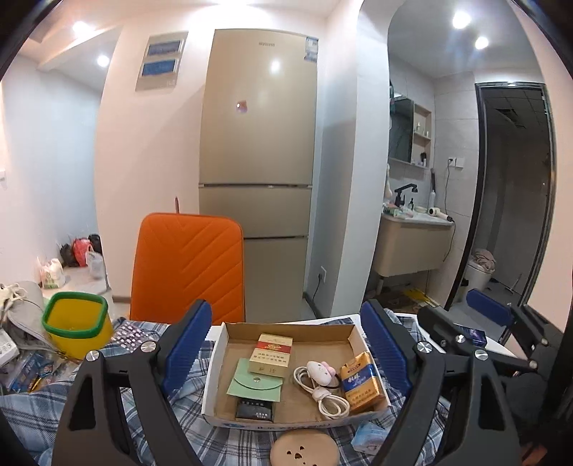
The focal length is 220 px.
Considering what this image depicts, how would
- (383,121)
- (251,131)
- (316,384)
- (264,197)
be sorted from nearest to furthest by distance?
1. (316,384)
2. (251,131)
3. (264,197)
4. (383,121)

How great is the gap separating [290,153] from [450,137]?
172.9 centimetres

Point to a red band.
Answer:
(274,347)

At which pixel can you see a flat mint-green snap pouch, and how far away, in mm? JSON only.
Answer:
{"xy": [255, 380], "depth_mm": 266}

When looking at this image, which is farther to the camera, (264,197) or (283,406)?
(264,197)

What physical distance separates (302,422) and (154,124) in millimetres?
1649

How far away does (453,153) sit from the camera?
1.484 m

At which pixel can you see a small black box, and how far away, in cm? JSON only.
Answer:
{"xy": [255, 408], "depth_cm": 22.5}

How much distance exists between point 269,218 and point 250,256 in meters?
0.204

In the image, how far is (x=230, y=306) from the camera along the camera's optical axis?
544 mm

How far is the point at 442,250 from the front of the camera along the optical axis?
1516 millimetres

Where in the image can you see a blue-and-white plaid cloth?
(42,404)

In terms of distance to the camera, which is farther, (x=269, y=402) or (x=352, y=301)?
(x=352, y=301)

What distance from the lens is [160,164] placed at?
48.72 inches

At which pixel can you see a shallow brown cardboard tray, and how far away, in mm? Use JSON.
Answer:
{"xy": [229, 334], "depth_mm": 365}

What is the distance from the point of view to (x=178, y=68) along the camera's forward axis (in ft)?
3.364

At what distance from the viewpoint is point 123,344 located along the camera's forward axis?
10.36 inches

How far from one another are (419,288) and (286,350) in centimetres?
221.0

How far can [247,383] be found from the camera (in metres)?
0.257

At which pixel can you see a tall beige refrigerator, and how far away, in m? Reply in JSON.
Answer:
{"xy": [260, 143], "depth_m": 0.893}

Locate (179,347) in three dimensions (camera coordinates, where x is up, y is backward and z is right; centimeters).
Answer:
(-4.6, -7.9, -4.6)

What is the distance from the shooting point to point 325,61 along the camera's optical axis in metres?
1.246

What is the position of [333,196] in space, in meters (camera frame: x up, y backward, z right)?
(0.291, -1.359, 0.298)
